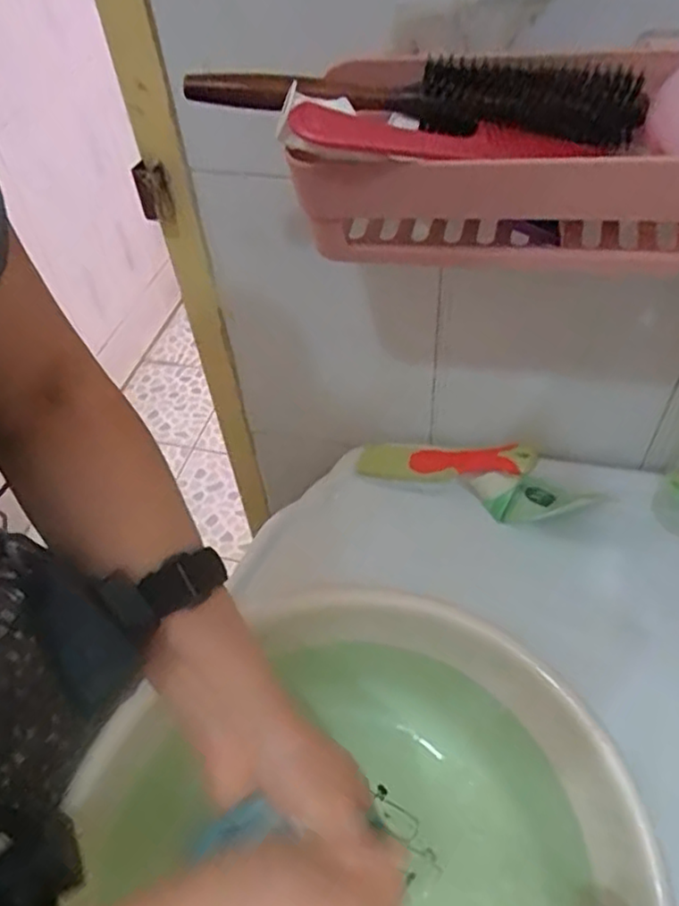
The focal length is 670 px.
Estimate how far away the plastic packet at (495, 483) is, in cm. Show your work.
Opposite edges: (357, 462), (601, 500)
Physical size across the line of sight ~ 21.2 cm
Size in the image = sqrt((601 - 357)**2 + (500 - 462)**2) = 247 px
Distance = focal length * physical size / size in the image = 670 * 21.2 / 247 = 57.5 cm
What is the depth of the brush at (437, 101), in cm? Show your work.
Opposite edges: (182, 80), (648, 109)
Physical size across the line of sight ~ 25.8 cm
Size in the image = sqrt((648 - 182)**2 + (109 - 80)**2) = 467 px
Distance = focal length * physical size / size in the image = 670 * 25.8 / 467 = 37.0 cm
